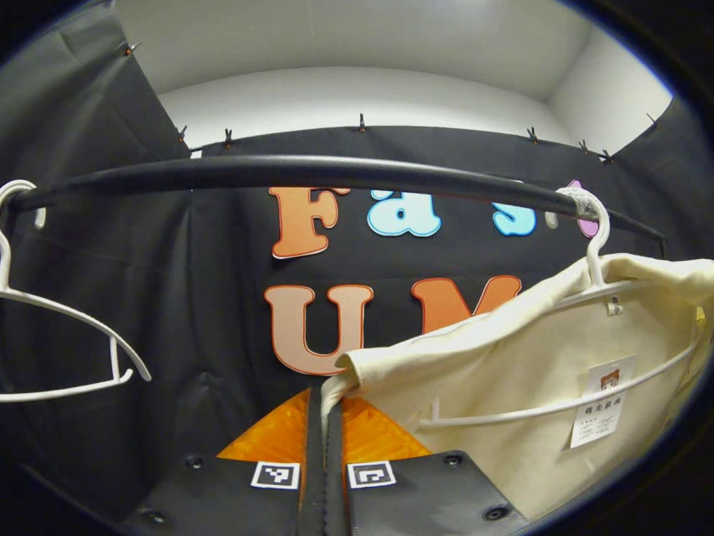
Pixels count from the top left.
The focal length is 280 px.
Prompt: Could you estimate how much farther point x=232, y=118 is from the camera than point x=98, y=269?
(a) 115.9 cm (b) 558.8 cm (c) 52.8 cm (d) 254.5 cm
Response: (a)

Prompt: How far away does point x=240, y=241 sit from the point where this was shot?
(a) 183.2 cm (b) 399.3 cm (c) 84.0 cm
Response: (c)

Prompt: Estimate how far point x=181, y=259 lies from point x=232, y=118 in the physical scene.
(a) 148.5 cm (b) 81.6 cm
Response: (a)

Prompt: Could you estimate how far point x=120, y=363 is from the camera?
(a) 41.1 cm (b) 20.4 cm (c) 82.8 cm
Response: (a)

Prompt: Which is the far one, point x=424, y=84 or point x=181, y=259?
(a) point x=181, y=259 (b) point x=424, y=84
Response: (b)

